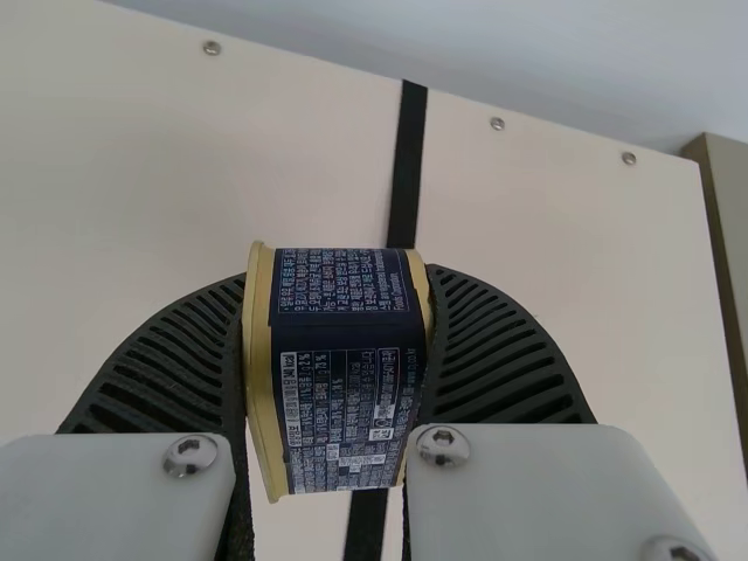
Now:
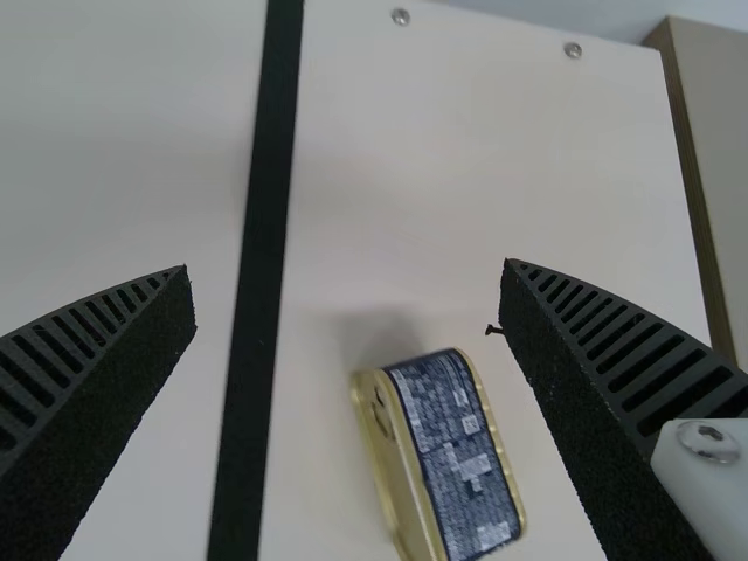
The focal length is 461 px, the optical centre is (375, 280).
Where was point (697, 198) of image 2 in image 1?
[725, 285]
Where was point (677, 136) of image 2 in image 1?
[710, 233]
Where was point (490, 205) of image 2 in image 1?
[562, 278]
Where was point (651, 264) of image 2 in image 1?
[687, 337]
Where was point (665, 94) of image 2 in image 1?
[701, 198]
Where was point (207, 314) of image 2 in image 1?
hidden
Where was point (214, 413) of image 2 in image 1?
hidden
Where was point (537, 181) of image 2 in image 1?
[598, 262]
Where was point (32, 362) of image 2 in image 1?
on the gripper
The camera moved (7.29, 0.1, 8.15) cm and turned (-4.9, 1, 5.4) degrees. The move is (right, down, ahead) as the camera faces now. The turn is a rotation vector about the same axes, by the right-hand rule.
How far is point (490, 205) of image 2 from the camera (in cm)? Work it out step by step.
In image 1: (562, 278)
Lens distortion: small
Without the rotation = (562, 278) rotated by (4.9, -1, -5.4) degrees = (551, 221)
Disparity in x = 551 − 490 = 61 px
Pixels from centre = 551 − 375 = 176 px
Depth = (focal length × move right − pixels from centre × move ahead) ÷ disparity = (461 × 7.29 − 176 × 8.15) ÷ 61 = (3360.69 − 1434.4) ÷ 61 = 1926.29 ÷ 61 = 31.6 cm
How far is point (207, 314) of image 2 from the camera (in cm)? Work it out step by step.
In image 1: hidden, so can't triangulate
Depth by eye ≈ 25.3 cm
